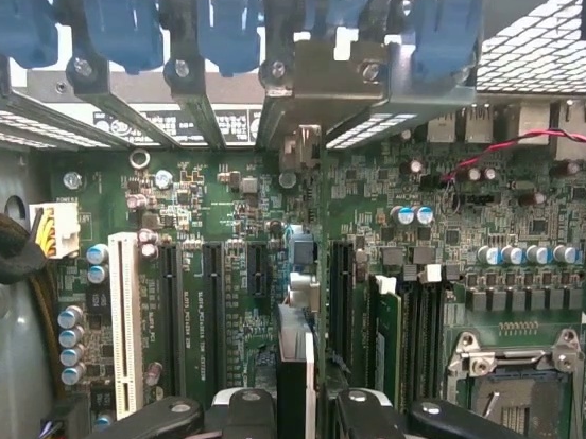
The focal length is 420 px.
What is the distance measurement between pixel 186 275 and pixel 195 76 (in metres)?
0.127

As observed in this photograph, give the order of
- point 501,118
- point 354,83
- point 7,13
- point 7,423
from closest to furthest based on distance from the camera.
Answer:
point 7,13 < point 354,83 < point 7,423 < point 501,118

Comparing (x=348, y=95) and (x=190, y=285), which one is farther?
(x=190, y=285)

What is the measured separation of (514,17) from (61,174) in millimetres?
186

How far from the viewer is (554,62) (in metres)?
0.136

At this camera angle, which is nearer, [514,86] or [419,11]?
[419,11]

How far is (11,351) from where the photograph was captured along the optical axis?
0.167 metres

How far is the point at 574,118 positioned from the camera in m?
0.185

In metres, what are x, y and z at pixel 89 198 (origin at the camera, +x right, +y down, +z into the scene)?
(-0.096, -0.010, 0.193)

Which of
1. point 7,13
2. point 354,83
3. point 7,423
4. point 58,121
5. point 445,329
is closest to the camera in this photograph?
point 7,13

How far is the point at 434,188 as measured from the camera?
205 millimetres

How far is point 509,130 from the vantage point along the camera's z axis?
0.627 feet

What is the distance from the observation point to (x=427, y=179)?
0.206 m

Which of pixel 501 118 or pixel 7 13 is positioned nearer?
pixel 7 13

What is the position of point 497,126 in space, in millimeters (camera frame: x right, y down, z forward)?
(95, -43, 198)

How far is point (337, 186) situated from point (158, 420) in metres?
0.141

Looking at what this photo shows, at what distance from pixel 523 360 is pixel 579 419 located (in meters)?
0.050

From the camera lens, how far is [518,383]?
22.0 cm

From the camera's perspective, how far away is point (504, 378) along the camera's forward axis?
0.219 m

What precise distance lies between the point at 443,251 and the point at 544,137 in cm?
6.8

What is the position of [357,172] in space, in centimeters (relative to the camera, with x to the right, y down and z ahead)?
(3.1, -2.3, 20.6)

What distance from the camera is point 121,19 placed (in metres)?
0.074
